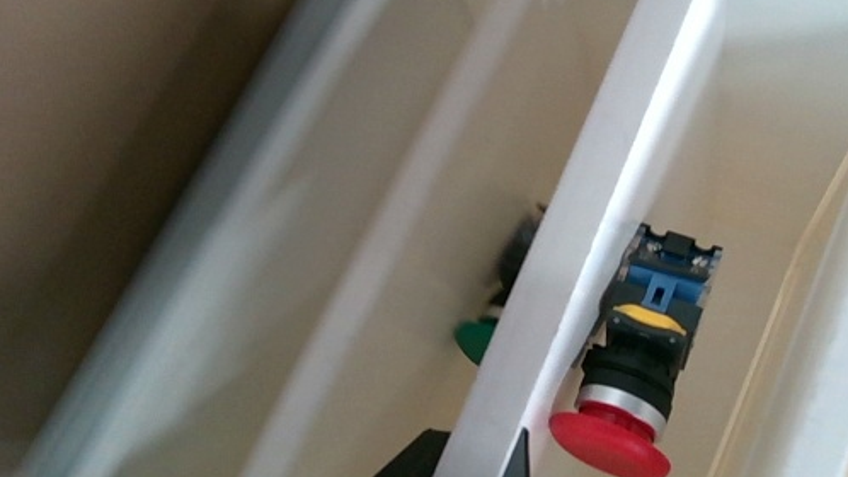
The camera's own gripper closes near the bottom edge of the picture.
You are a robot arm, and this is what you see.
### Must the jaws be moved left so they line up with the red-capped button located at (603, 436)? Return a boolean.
False

